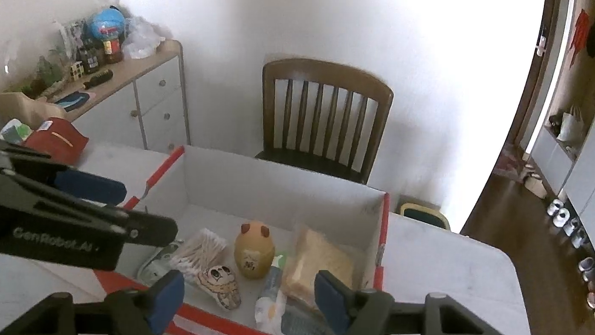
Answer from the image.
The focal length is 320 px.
Of the right or left border of the picture, which does the red bag at (55, 139) sit nearer to? Format: JSON
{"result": "left"}

To drag the drawer cabinet at (130, 98) away from the centre of the photo, which way should it be pulled, left or right? Format: JSON
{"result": "left"}

A vertical line starts at the photo's centre and slides sideways. To cross the drawer cabinet at (130, 98) before reaching a side edge, which way should it slide, right or left? Format: JSON
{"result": "left"}

